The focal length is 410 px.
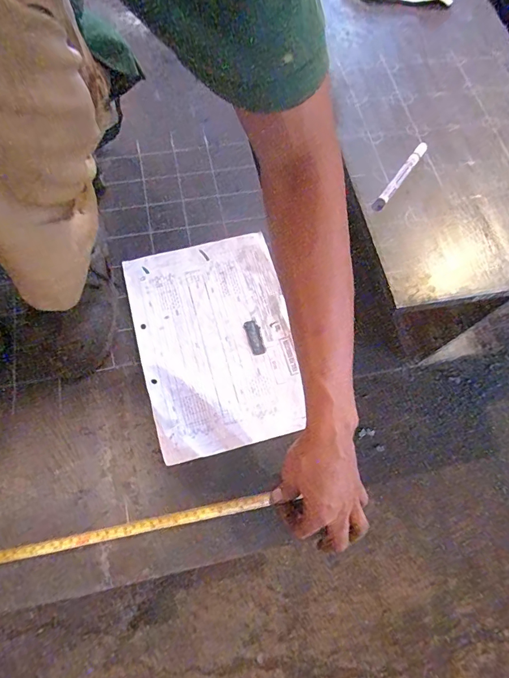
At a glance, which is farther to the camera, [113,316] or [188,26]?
[113,316]

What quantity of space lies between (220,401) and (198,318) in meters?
0.121

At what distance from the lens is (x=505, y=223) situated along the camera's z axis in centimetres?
62.5

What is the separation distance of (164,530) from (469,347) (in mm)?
851

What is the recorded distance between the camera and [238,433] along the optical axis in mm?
506

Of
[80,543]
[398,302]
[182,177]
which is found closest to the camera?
[80,543]

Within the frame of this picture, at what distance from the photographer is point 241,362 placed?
542 mm

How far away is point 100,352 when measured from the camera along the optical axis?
20.53 inches

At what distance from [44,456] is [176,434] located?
16.4cm

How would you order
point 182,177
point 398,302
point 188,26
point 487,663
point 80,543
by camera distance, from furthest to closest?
point 487,663 > point 182,177 > point 398,302 > point 80,543 > point 188,26

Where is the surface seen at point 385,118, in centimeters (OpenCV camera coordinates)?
(22.2, -37.4, 69.1)

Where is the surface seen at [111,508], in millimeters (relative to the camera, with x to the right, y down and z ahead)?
(-166, 197, 473)

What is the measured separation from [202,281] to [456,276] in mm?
365

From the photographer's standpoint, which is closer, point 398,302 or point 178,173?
point 398,302

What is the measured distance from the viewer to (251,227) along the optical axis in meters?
0.610

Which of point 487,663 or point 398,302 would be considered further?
point 487,663

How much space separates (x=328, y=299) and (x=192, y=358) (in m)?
0.239

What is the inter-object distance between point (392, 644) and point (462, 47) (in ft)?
4.584

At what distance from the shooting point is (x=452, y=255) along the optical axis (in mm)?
599

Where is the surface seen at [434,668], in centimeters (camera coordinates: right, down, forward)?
(48.4, 88.7, 109.6)

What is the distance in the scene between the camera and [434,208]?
0.627m

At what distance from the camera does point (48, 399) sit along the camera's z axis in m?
0.518

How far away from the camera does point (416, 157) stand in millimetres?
647
